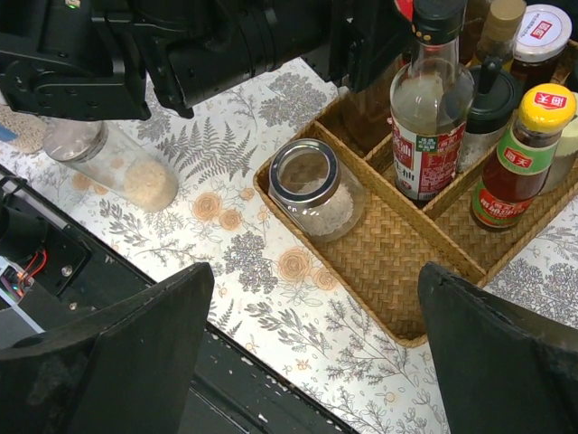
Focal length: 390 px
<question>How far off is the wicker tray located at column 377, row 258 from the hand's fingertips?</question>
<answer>The wicker tray located at column 377, row 258 is 11.7 inches away.</answer>
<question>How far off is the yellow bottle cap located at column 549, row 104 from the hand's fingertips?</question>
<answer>The yellow bottle cap located at column 549, row 104 is 8.2 inches away.</answer>
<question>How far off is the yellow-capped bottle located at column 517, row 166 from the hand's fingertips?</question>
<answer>The yellow-capped bottle located at column 517, row 166 is 8.9 inches away.</answer>
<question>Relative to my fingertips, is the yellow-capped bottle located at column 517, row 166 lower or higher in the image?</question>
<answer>The yellow-capped bottle located at column 517, row 166 is higher in the image.</answer>
